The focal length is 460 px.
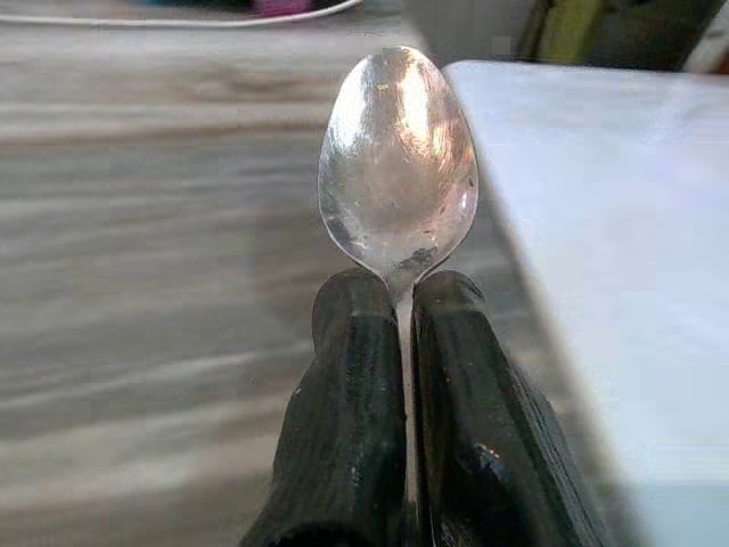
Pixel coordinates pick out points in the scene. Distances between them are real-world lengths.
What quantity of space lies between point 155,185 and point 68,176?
1.25 inches

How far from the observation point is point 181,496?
3.75 inches

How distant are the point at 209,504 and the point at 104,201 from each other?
114 millimetres

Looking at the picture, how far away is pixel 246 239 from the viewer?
0.497 feet

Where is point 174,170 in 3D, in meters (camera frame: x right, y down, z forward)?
(-0.073, -0.037, 0.176)

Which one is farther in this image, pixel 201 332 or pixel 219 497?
pixel 201 332

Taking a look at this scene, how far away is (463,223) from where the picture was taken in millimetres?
114

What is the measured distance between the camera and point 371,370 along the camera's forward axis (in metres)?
0.065

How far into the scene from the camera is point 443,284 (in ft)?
0.282

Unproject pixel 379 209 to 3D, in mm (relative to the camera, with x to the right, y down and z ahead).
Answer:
(4, -15, 117)

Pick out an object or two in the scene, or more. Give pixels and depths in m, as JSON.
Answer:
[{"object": "shiny metal spoon", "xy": [399, 160], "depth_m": 0.118}]

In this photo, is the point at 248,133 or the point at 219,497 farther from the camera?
the point at 248,133

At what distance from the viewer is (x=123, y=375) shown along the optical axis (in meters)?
0.113

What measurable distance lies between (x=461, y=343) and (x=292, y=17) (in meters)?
0.284

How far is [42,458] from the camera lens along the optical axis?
0.098 metres

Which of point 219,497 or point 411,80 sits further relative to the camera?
point 411,80

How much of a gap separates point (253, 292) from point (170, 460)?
5.1cm

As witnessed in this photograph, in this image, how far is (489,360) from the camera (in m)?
0.066
